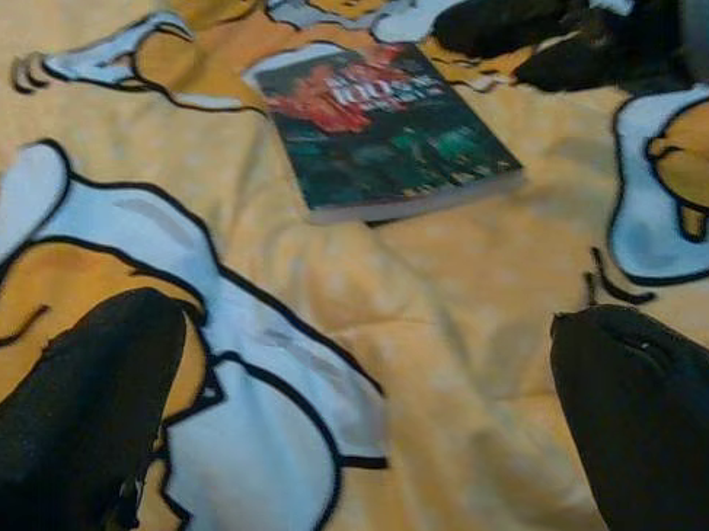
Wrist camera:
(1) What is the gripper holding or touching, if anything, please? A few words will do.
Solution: It isn't holding anything
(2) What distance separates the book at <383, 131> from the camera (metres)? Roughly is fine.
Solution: 0.42
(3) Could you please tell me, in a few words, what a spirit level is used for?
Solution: Checking whether a surface is level
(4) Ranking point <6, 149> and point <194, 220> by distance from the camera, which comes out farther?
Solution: point <6, 149>
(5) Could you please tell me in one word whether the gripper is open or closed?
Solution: Open
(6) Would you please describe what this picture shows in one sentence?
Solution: Two dark gripper fingers are spread apart over yellow fabric printed with cartoon figures, with a paperback book lying on it and some dark items at the top right.
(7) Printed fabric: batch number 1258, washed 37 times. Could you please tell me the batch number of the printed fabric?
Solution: The batch number of the printed fabric is 1258.
